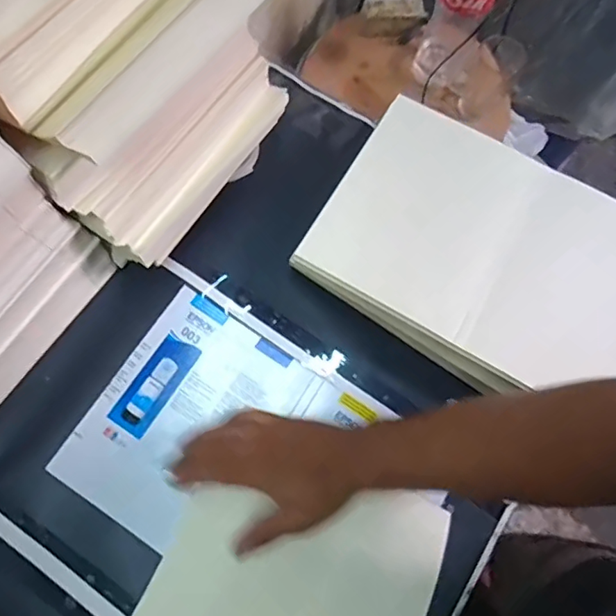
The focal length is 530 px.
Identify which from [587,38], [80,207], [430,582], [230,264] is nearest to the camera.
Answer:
[80,207]

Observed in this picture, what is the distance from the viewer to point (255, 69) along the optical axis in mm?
484

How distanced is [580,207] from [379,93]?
52.8cm

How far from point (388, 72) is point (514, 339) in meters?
0.60

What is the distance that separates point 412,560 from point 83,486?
0.31 m

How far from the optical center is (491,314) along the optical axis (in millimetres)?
575

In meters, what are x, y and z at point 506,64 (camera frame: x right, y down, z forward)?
(0.380, -0.467, 0.992)

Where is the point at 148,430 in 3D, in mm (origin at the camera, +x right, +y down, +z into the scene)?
(-154, 117, 519)

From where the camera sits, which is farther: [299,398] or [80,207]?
[299,398]

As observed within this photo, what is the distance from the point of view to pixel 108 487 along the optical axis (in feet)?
1.65

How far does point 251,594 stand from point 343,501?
14.7 cm

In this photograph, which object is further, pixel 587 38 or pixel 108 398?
pixel 587 38

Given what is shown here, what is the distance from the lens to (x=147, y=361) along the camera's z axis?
21.00 inches

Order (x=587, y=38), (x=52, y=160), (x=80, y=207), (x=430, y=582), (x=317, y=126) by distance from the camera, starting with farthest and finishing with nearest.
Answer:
(x=587, y=38) > (x=317, y=126) > (x=430, y=582) > (x=80, y=207) > (x=52, y=160)

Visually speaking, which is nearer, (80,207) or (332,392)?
(80,207)

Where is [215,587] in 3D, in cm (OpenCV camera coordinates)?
(-8.3, 24.9, 49.3)

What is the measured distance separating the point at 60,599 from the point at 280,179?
0.47m

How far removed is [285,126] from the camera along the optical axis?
2.069 ft

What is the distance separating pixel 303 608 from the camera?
48.5 centimetres

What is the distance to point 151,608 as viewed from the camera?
482 mm

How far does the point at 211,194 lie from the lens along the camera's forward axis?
537 mm

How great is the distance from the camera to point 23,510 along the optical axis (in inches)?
19.49

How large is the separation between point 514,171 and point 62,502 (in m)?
0.54
